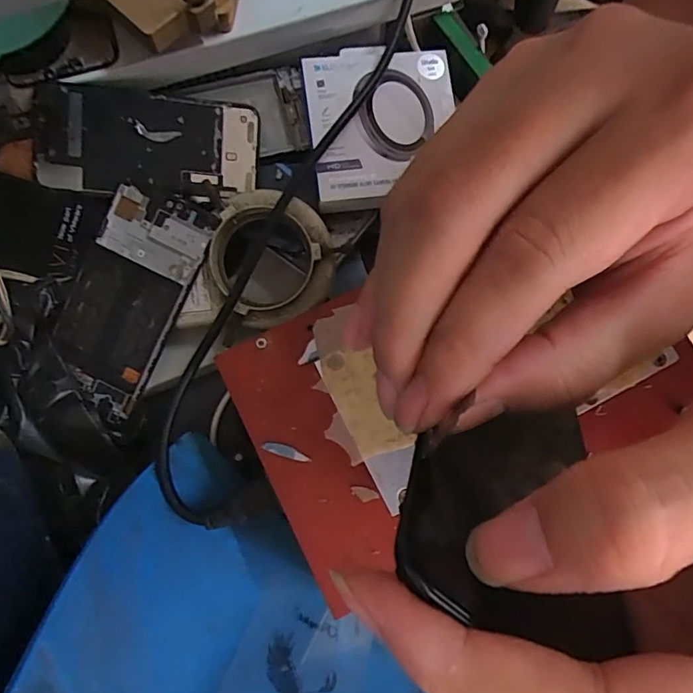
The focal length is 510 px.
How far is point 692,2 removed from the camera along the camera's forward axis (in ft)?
0.794

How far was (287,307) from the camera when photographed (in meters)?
0.340

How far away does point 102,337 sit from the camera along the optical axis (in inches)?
13.59

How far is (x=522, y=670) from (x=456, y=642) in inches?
0.47

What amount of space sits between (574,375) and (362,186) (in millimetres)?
260

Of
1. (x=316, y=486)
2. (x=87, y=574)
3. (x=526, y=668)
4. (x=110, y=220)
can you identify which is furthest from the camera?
(x=110, y=220)

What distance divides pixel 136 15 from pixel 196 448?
0.895ft

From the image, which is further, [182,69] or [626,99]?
[182,69]

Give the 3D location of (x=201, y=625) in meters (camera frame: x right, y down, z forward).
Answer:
(-0.084, 0.162, 0.297)

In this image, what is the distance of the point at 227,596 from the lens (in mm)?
312

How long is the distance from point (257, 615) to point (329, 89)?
0.350 m

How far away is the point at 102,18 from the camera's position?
0.334 m

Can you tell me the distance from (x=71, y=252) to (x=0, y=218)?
54 mm

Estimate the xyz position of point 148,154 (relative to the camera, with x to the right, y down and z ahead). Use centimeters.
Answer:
(-13.8, -13.4, 35.5)

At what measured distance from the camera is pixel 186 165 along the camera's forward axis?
0.357m

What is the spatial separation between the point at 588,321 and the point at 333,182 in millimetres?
258

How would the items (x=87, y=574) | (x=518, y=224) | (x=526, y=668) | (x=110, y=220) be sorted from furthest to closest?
(x=110, y=220) > (x=87, y=574) > (x=518, y=224) > (x=526, y=668)

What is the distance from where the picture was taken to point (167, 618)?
0.936 feet

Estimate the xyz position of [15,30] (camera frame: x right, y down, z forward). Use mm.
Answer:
(-161, -154, 250)

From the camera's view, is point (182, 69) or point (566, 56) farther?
point (182, 69)

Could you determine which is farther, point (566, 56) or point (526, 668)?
point (566, 56)

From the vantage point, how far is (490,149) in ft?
0.367

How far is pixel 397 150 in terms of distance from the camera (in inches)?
13.96
